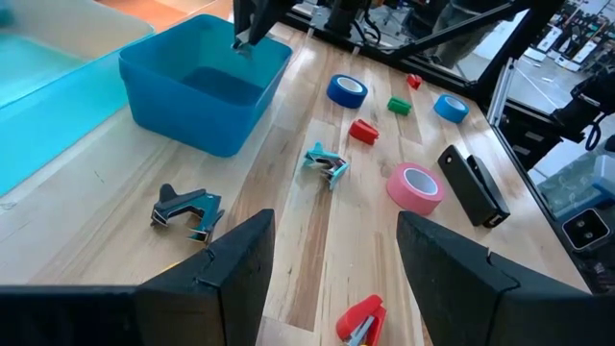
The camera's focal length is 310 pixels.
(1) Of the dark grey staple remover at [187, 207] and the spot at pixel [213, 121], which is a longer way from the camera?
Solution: the spot at pixel [213, 121]
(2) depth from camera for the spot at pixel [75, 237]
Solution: 8.3 inches
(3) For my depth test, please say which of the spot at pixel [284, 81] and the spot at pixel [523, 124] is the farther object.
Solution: the spot at pixel [523, 124]
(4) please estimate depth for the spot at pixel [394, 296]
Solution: 10.3 inches
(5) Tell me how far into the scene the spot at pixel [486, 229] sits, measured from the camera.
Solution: 14.7 inches
